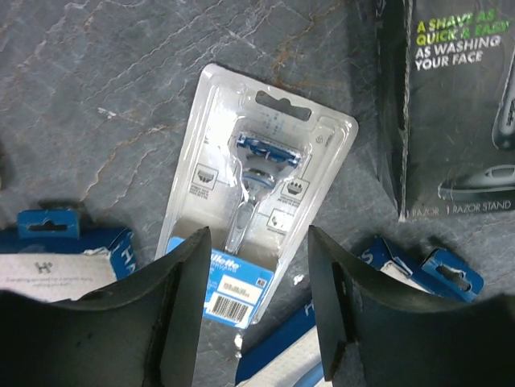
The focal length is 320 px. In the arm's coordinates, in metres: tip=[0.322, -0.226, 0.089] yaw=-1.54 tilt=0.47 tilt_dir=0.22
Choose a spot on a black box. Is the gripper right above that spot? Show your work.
Black box: at (446, 88)
Where the gripper would land: (270, 179)
Error right in the image ≈ 0.082 m
Error up in the image ≈ 0.064 m
Image right, in the arm's axes = (cos(yaw), sin(yaw)) = (cos(-1.54), sin(-1.54)) = (0.031, -1.000)
Image up, in the arm's axes = (-sin(yaw), cos(yaw)) = (1.000, 0.031)
Move = error right × image right + error up × image up = 0.082 × (0.031, -1.000) + 0.064 × (1.000, 0.031) = (0.067, -0.080) m
Target = tip + move = (0.322, -0.226) + (0.067, -0.080) = (0.389, -0.306) m
Distance to move = √(0.067² + (-0.080)²) = 0.104 m
Lined up (within 0.02 m)? 0.104 ≥ 0.02, so no
